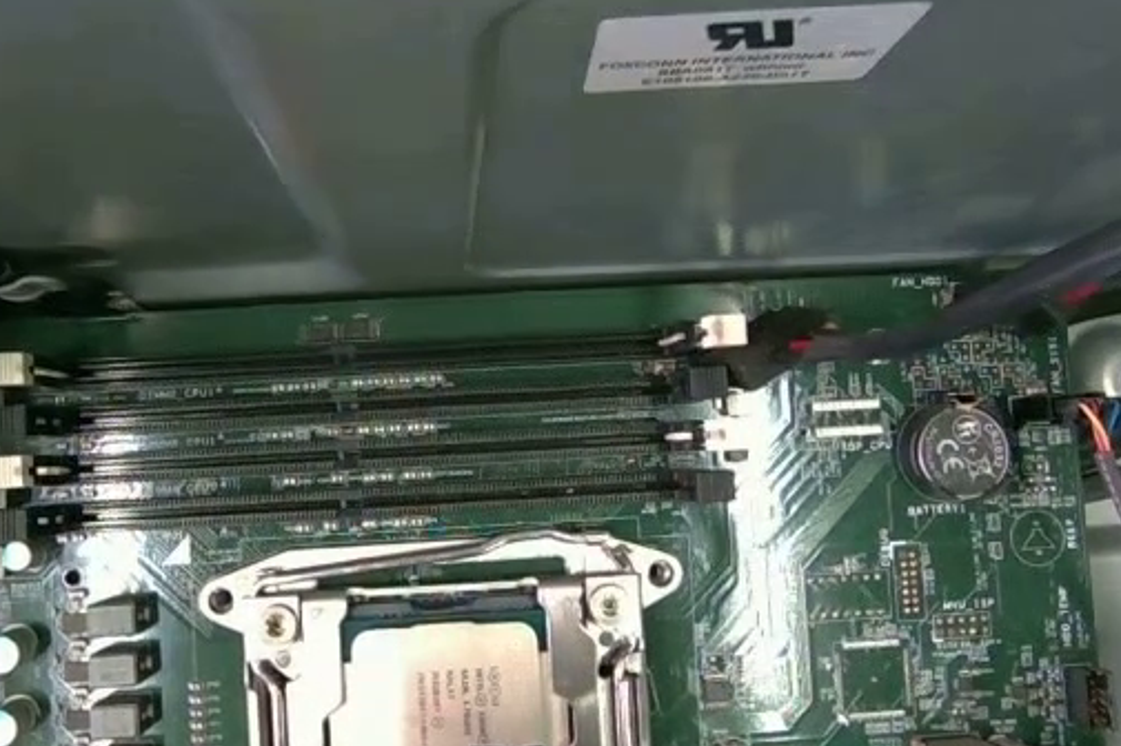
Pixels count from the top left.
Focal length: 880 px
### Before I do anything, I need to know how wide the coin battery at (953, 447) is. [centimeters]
2.4 cm

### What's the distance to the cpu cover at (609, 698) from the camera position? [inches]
7.1 in

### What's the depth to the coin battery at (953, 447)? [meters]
0.186 m

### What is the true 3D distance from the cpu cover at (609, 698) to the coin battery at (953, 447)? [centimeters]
9.1 cm

